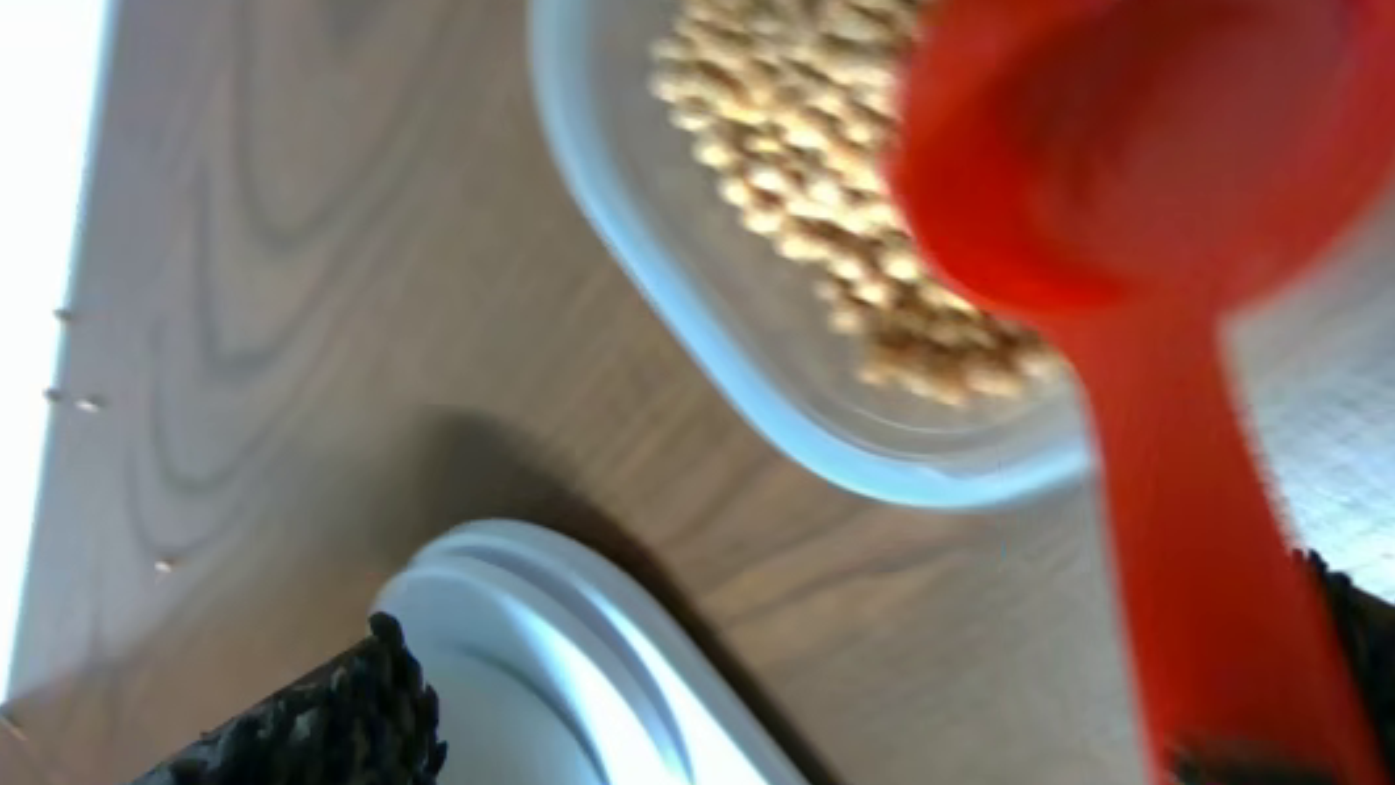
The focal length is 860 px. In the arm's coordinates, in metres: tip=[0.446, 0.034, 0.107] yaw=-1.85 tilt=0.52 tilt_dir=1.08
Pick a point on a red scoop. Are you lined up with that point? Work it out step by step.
Red scoop: pixel (1162, 93)
Spot straight below the gripper: (958, 515)
Gap right in the image ≈ 0.020 m
Gap up in the image ≈ 0.062 m
Image right, in the arm's axes = (cos(yaw), sin(yaw)) = (cos(-1.85), sin(-1.85)) = (-0.276, -0.961)
Image up, in the arm's axes = (-sin(yaw), cos(yaw)) = (0.961, -0.276)
Move = gap right · image right + gap up · image up = 0.020 · (-0.276, -0.961) + 0.062 · (0.961, -0.276) = (0.054, -0.036) m
New position = tip + move = (0.446, 0.034) + (0.054, -0.036) = (0.500, -0.002) m
Length of the move = √(0.054² + (-0.036)²) = 0.065 m
Lined up (within 0.02 m)? 0.065 ≥ 0.02, so no
